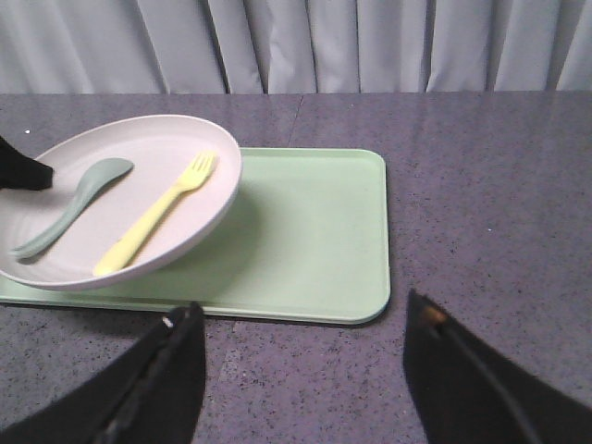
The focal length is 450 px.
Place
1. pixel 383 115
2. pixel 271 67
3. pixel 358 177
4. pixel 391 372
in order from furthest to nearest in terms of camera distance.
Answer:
pixel 271 67 → pixel 383 115 → pixel 358 177 → pixel 391 372

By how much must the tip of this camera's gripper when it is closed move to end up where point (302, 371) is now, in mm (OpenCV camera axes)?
(4, 87, 223)

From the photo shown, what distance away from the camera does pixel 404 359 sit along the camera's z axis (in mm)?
115

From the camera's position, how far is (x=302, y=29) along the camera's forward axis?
0.700m

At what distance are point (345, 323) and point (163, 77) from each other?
0.578 meters

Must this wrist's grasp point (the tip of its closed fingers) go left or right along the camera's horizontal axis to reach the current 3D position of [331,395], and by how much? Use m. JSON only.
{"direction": "right", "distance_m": 0.024}

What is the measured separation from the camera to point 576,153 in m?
0.545

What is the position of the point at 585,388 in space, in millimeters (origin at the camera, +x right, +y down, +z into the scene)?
(200, 122, 314)

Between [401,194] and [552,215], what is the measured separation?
14.7 cm

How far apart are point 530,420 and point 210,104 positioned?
2.345ft

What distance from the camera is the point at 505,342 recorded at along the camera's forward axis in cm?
34.7

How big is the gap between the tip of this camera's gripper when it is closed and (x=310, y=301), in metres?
0.274

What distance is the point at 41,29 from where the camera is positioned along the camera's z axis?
743mm

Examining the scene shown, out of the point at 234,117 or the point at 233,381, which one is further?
the point at 234,117

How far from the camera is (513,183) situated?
0.506m

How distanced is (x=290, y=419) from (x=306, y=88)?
55.9 centimetres

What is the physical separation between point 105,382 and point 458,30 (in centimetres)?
71.7

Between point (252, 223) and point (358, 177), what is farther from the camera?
point (358, 177)

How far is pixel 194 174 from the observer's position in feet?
1.480

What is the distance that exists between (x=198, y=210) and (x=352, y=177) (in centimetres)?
19.5

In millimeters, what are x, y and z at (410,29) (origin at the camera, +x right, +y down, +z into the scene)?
(174, -270, 681)

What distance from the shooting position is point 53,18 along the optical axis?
28.67 inches

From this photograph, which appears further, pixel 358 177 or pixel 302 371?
pixel 358 177

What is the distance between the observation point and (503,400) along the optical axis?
7.0 centimetres

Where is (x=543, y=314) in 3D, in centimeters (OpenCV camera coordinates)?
(19.9, 8.2, 36.5)

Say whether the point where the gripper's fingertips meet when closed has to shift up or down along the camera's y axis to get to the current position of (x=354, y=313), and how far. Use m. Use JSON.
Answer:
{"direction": "down", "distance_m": 0.051}

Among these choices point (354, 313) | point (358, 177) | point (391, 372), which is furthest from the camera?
point (358, 177)
